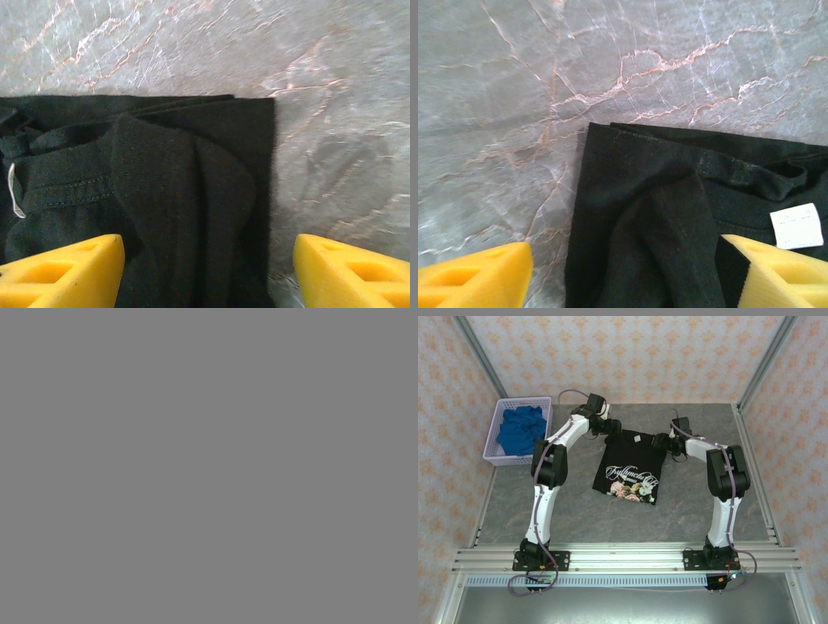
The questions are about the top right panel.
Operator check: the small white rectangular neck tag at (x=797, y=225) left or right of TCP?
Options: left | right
right

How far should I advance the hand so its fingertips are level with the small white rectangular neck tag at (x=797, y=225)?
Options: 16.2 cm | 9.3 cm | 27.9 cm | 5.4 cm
5.4 cm

